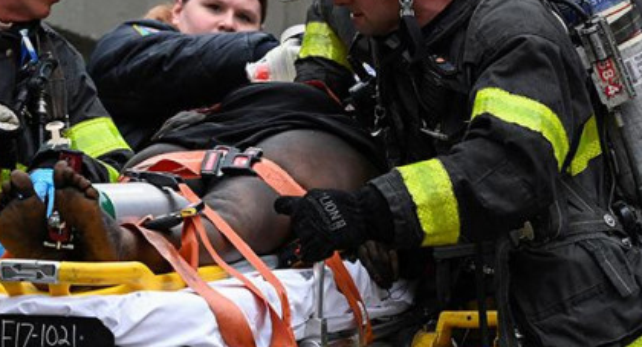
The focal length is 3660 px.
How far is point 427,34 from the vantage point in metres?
9.32

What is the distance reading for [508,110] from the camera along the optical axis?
858 centimetres

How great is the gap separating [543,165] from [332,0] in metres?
1.77

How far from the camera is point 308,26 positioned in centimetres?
1058

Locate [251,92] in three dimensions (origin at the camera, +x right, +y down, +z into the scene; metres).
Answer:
(-0.19, -0.22, 9.90)

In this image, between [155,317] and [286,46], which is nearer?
[155,317]

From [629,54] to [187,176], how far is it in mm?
1264

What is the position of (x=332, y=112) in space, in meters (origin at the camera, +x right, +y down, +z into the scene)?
(0.03, -0.17, 9.89)

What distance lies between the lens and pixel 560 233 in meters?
9.21

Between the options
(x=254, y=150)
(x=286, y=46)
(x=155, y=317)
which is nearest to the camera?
(x=155, y=317)

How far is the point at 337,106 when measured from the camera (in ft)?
32.7

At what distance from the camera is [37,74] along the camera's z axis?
30.7ft

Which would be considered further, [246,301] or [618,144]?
[618,144]

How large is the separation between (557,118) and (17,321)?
1707 mm

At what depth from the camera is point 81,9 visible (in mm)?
13705

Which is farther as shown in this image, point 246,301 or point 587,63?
point 587,63

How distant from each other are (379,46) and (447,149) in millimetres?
418

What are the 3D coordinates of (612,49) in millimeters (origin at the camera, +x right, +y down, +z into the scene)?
(747, -318, 9411)

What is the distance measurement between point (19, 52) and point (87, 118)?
13.2 inches

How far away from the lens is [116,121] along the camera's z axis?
11.5 metres

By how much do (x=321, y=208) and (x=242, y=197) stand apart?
19.8 inches

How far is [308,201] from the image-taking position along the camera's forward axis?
837 cm

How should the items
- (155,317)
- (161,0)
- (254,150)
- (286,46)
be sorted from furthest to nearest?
1. (161,0)
2. (286,46)
3. (254,150)
4. (155,317)
